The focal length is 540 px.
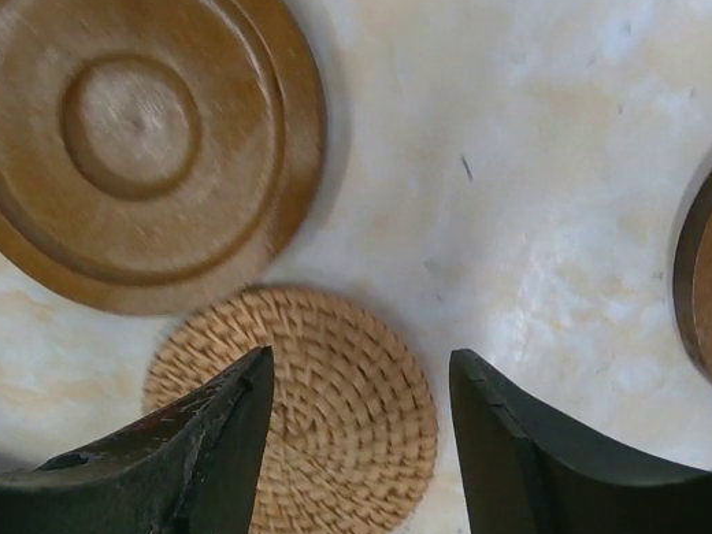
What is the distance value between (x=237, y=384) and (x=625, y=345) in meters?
0.121

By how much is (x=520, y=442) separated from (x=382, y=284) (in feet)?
0.295

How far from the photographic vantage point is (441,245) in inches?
6.33

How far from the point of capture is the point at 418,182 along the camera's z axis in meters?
0.157

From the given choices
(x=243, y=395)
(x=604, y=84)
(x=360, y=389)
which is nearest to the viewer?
(x=243, y=395)

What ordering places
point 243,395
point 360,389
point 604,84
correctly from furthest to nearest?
point 360,389, point 604,84, point 243,395

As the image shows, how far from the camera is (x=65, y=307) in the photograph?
0.577ft

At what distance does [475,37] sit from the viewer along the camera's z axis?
0.146 metres

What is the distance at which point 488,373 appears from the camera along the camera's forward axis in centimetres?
11.6

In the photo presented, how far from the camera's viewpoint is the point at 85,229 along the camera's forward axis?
0.161 meters

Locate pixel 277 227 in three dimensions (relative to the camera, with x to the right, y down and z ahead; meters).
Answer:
(-0.022, -0.011, 0.154)

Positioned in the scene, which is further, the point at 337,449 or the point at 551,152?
the point at 337,449

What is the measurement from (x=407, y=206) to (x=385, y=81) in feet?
0.116

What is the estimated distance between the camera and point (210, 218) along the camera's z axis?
0.157m

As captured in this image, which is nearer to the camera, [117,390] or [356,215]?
[356,215]

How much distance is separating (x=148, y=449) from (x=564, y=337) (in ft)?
0.424

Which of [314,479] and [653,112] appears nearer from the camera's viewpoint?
[653,112]

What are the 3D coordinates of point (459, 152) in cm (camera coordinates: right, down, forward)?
(3.0, -3.3, 15.4)

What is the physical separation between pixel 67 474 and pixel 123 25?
12.5cm

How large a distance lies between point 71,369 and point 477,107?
0.507 feet

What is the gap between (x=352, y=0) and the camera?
0.147 m

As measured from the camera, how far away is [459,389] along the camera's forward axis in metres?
0.127

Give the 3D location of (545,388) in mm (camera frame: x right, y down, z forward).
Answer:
(61, 39, 169)
